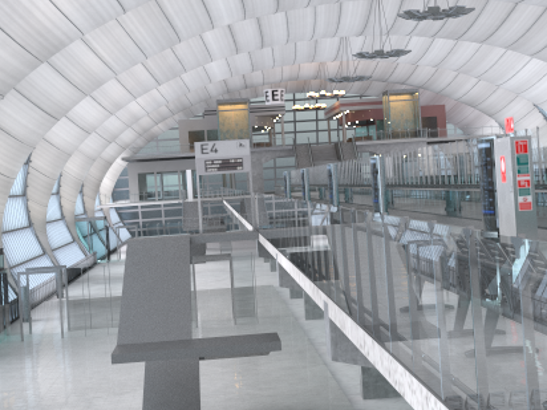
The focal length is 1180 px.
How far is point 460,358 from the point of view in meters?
6.33

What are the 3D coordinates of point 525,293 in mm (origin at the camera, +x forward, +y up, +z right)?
(4897, -372, 1054)

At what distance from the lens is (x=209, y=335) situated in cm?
5032

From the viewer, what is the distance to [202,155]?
33.5 meters

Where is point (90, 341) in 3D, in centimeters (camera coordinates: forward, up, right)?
(5090, -580, -774)

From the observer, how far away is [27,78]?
207 ft

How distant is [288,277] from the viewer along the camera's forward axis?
2376cm

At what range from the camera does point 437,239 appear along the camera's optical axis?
6.73 m

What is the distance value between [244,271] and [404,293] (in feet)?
149

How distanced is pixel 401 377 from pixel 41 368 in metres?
37.1

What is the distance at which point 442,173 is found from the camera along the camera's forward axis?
3759cm

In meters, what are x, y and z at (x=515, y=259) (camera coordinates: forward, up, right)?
(5.01, -0.23, 1.04)

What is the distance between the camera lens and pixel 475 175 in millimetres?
32936

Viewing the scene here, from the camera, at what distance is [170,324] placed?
27543 millimetres
